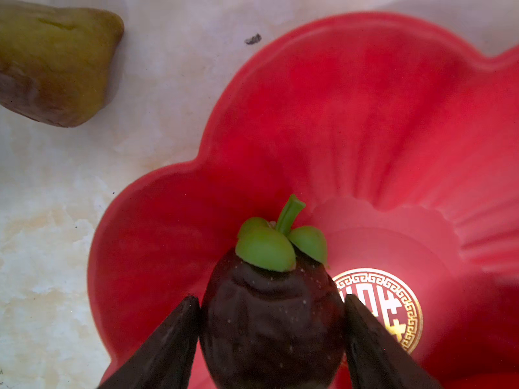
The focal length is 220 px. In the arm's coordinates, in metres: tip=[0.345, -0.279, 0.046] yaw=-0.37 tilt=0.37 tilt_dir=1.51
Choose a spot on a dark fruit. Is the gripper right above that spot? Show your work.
Dark fruit: pixel (272, 339)
Spot straight below the gripper: (266, 309)
Gap right in the picture ≈ 0.004 m
Gap up in the picture ≈ 0.006 m, after correcting for the viewing angle (in raw pixels, the point is below the landing spot)
Picture right, in the arm's axes = (cos(yaw), sin(yaw)) = (cos(-0.37), sin(-0.37)) = (0.932, -0.362)
Picture up, in the arm's axes = (-sin(yaw), cos(yaw)) = (0.362, 0.932)
Move = gap right · picture right + gap up · picture up = 0.004 · (0.932, -0.362) + 0.006 · (0.362, 0.932) = (0.006, 0.004) m
Target = tip + move = (0.345, -0.279) + (0.006, 0.004) = (0.351, -0.275) m
Distance to move = √(0.006² + 0.004²) = 0.007 m
Lined up (within 0.02 m)? 0.007 < 0.02, so yes
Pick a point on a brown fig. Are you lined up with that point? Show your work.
Brown fig: pixel (37, 64)
Spot straight below the gripper: (266, 309)
Gap right in the picture ≈ -0.089 m
Gap up in the picture ≈ 0.096 m
Picture right, in the arm's axes = (cos(yaw), sin(yaw)) = (cos(-0.37), sin(-0.37)) = (0.932, -0.362)
Picture up, in the arm's axes = (-sin(yaw), cos(yaw)) = (0.362, 0.932)
Move = gap right · picture right + gap up · picture up = -0.089 · (0.932, -0.362) + 0.096 · (0.362, 0.932) = (-0.048, 0.122) m
Target = tip + move = (0.345, -0.279) + (-0.048, 0.122) = (0.297, -0.157) m
Distance to move = √((-0.048)² + 0.122²) = 0.131 m
Lined up (within 0.02 m)? 0.131 ≥ 0.02, so no
